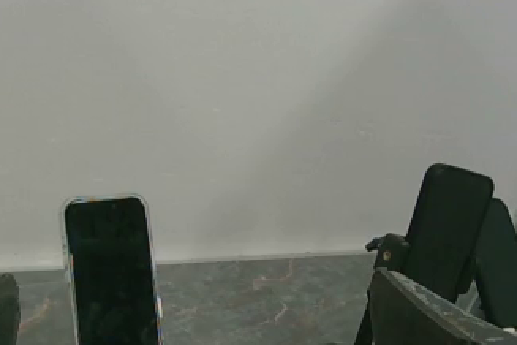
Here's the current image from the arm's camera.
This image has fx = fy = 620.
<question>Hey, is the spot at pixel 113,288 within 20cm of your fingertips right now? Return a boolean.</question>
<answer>False</answer>
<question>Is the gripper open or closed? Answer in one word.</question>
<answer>Open</answer>
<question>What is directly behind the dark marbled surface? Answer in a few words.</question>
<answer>A plain grey wall</answer>
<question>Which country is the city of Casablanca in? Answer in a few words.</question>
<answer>Morocco</answer>
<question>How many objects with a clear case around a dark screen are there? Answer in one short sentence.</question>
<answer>There is one.</answer>
